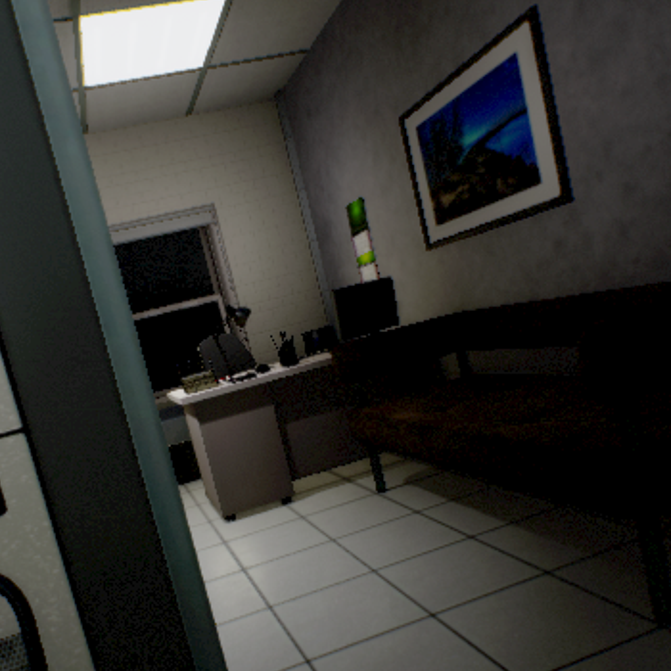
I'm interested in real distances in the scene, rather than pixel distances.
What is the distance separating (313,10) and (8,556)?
473cm

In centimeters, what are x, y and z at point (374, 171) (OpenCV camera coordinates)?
(24, -119, 487)

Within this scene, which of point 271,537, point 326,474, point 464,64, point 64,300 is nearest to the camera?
point 64,300

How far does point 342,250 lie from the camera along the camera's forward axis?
5714 mm

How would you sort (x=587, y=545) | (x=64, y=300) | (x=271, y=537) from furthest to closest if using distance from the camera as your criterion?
(x=271, y=537)
(x=587, y=545)
(x=64, y=300)

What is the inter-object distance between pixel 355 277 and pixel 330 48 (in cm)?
179

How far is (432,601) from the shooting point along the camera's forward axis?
2378 mm

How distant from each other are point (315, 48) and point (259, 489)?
3607 mm

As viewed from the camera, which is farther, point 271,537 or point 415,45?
point 415,45

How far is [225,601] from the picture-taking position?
2.68m

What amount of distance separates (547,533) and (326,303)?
3730mm

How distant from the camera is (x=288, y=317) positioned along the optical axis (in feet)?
20.7

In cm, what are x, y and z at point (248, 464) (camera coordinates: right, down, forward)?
(-58, 85, 388)

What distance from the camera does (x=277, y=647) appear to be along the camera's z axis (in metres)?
2.21

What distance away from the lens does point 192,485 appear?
16.5 ft

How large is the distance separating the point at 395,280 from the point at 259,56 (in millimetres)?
2153

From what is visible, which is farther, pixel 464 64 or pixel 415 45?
pixel 415 45

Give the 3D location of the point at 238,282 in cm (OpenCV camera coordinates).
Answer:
(-100, -50, 612)

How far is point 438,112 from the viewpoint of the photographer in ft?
13.1

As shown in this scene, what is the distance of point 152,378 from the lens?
19.3 ft

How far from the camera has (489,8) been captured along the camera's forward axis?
11.4 ft

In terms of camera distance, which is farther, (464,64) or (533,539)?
(464,64)

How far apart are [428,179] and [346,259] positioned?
1.56 m
